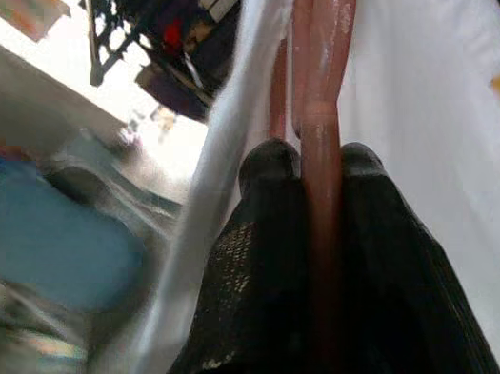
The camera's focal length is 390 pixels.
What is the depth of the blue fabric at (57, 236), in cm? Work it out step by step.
Actual size ≈ 23.0 cm
Edges: (30, 288), (75, 203)
Apparent size = √((75 - 30)² + (288 - 203)²) = 96 px
Distance from the camera = focal length × actual size / apparent size = 390 × 23.0 / 96 = 93.4 cm
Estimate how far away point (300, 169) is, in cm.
7.6
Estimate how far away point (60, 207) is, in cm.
95.0
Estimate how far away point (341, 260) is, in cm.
6.6
